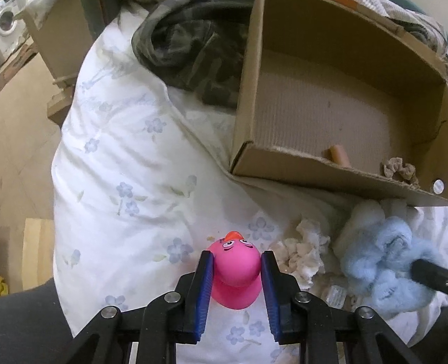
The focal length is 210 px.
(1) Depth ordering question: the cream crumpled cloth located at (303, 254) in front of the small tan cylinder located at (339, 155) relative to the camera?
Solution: Yep
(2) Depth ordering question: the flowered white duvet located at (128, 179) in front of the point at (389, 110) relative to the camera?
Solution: Yep
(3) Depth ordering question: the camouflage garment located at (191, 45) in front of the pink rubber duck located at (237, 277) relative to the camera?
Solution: Nope
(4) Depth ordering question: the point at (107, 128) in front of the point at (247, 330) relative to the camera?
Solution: Nope
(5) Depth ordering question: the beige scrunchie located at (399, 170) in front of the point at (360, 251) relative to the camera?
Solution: Nope
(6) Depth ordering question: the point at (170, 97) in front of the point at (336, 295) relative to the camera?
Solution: Nope
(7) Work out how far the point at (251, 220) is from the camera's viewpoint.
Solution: 184 mm
